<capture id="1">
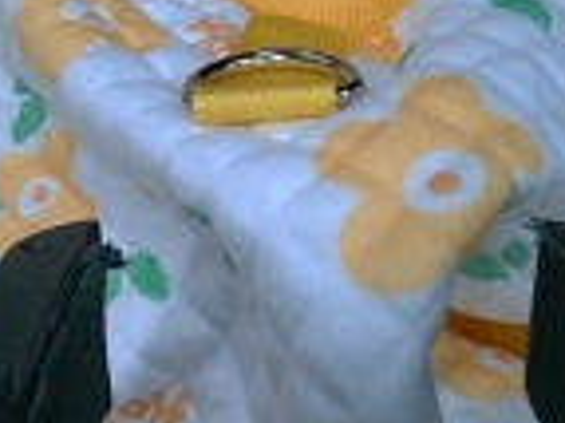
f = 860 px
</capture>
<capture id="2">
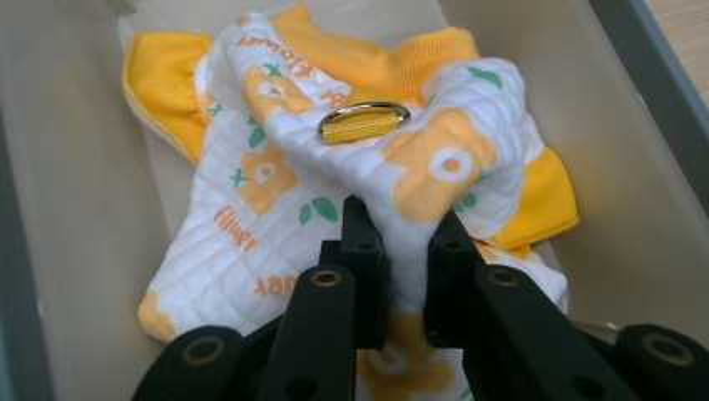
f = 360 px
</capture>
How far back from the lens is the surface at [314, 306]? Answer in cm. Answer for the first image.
8.6 centimetres
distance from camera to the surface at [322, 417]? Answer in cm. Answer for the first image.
8.7 centimetres
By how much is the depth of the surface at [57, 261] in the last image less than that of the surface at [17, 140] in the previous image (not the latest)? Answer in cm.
6.2 centimetres
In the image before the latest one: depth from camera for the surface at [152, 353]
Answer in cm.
12.4 centimetres
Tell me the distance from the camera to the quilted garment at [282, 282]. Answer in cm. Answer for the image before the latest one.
8.8 centimetres
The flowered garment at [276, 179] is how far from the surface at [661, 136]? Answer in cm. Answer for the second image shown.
12.9 centimetres
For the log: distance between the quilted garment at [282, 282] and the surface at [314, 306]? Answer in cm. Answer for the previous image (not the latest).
0.4 centimetres
